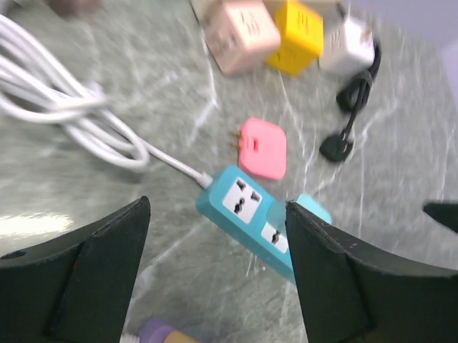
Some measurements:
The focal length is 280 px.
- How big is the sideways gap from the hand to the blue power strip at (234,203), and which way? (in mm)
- right: 11 millimeters
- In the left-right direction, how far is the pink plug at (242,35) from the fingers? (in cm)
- right: 1.8 centimeters
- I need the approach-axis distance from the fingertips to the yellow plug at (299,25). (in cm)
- about 26.7 centimeters
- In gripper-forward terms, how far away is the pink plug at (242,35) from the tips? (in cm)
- about 21.1 centimeters
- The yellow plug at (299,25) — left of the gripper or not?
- no
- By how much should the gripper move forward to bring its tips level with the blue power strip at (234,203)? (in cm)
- about 6.3 centimeters
